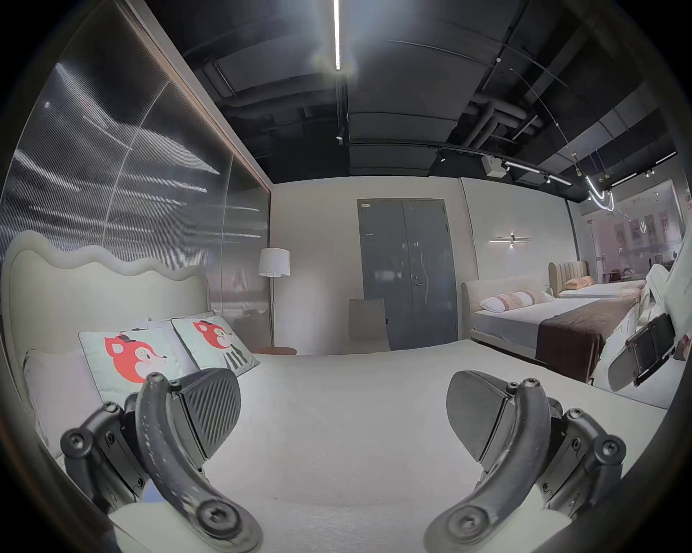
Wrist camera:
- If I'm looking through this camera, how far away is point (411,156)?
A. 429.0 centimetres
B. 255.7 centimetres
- B.
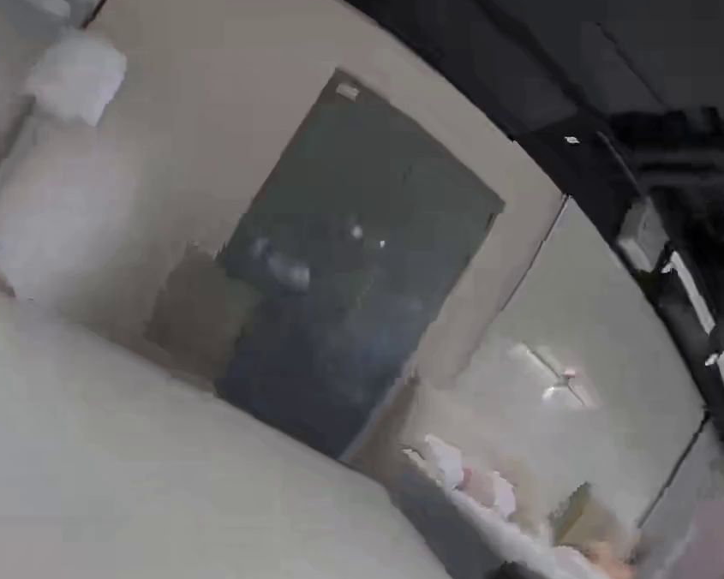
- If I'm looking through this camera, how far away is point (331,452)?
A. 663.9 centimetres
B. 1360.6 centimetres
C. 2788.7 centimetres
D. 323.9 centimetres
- D.
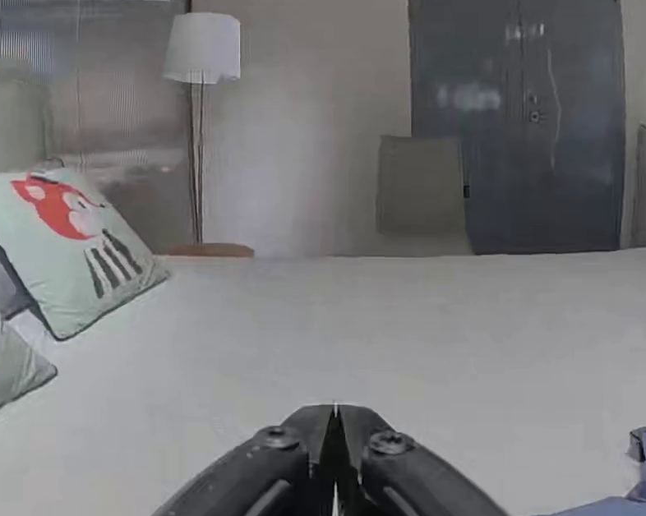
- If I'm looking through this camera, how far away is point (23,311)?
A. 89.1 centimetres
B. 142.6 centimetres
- A.
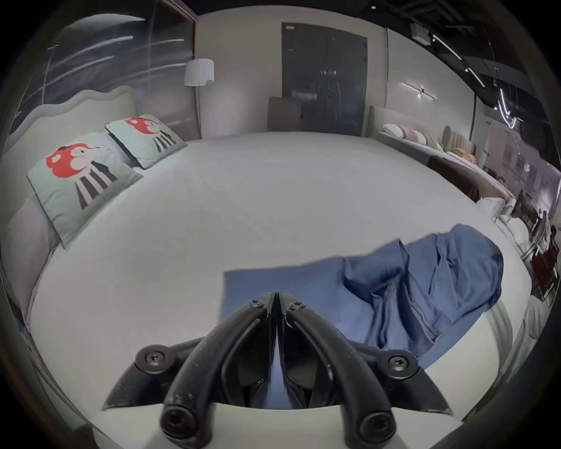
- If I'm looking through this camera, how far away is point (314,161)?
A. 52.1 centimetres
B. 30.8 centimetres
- A.
